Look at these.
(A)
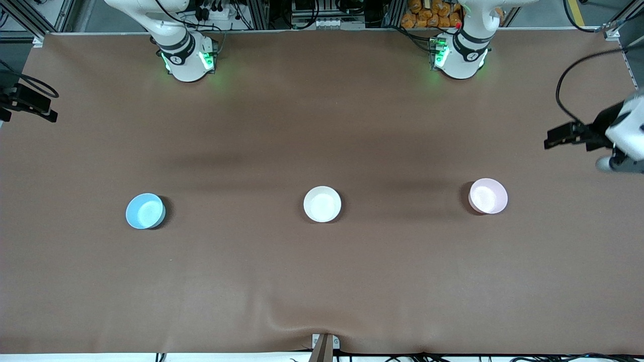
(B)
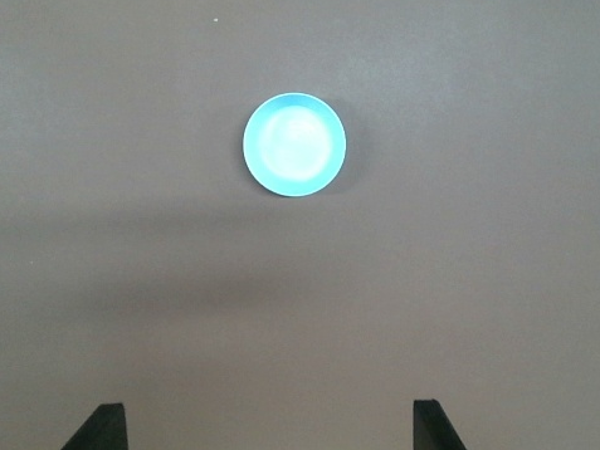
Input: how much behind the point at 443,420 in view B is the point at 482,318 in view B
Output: 52.1cm.
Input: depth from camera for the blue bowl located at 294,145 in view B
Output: 60.4cm from the camera.
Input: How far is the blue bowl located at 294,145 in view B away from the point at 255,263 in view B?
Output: 16.3cm or so.
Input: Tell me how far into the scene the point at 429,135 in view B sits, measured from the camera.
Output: 60.8cm from the camera.
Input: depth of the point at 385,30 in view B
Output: Depth: 58.5cm.
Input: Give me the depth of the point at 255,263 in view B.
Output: The depth is 64.4cm.
